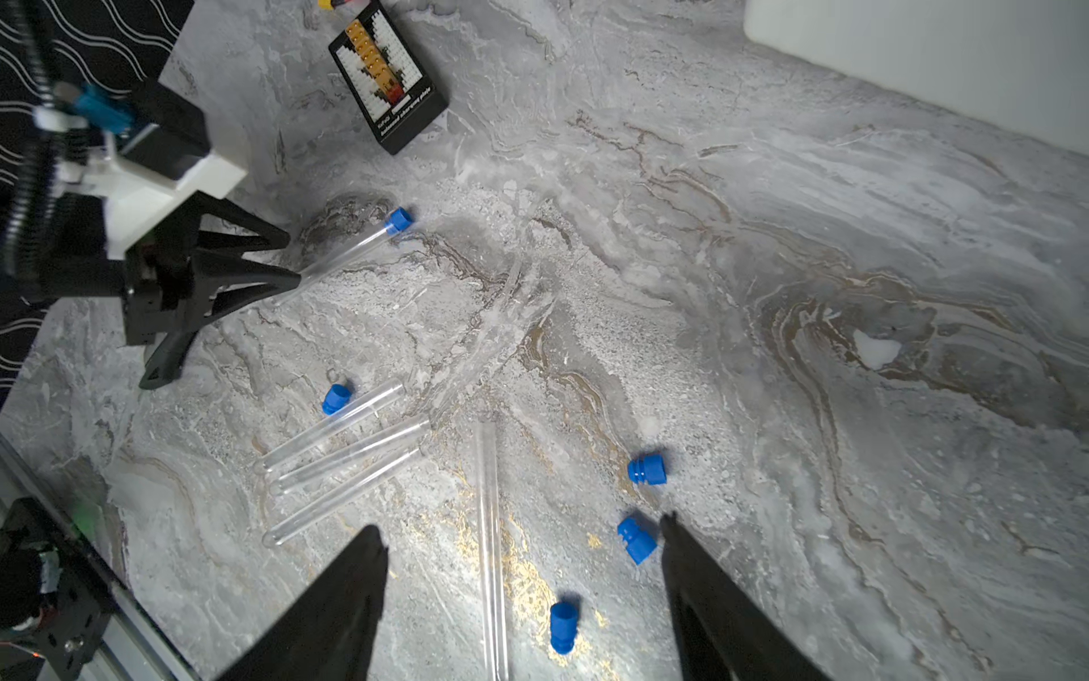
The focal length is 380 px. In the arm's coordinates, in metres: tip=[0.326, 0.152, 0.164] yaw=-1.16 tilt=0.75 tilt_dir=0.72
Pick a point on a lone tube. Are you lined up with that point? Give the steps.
Lone tube: pixel (492, 549)
Where the gripper would land if it went straight down: (598, 483)
Gap right in the picture ≈ -0.070 m
Gap up in the picture ≈ -0.041 m
Picture right, in the arm's axes = (cos(yaw), sin(yaw)) = (cos(-1.16), sin(-1.16)) = (0.399, -0.917)
Picture up, in the arm's axes = (-sin(yaw), cos(yaw)) = (0.917, 0.399)
Move = gap right × picture right + gap up × picture up = -0.070 × (0.399, -0.917) + (-0.041) × (0.917, 0.399) = (-0.066, 0.048) m
Target = tip + move = (0.326, 0.152) + (-0.066, 0.048) = (0.260, 0.200) m
Distance to move = √((-0.066)² + 0.048²) = 0.082 m
Lined up (within 0.02 m)? 0.082 ≥ 0.02, so no
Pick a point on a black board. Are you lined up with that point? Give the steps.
Black board: pixel (389, 89)
Where the gripper would land if it went straight down: (598, 483)
Gap right in the picture ≈ -0.166 m
Gap up in the picture ≈ 0.298 m
Picture right, in the arm's axes = (cos(yaw), sin(yaw)) = (cos(-1.16), sin(-1.16)) = (0.399, -0.917)
Picture up, in the arm's axes = (-sin(yaw), cos(yaw)) = (0.917, 0.399)
Move = gap right × picture right + gap up × picture up = -0.166 × (0.399, -0.917) + 0.298 × (0.917, 0.399) = (0.207, 0.271) m
Target = tip + move = (0.326, 0.152) + (0.207, 0.271) = (0.533, 0.423) m
Distance to move = √(0.207² + 0.271²) = 0.341 m
Lined up (within 0.02 m)? 0.341 ≥ 0.02, so no
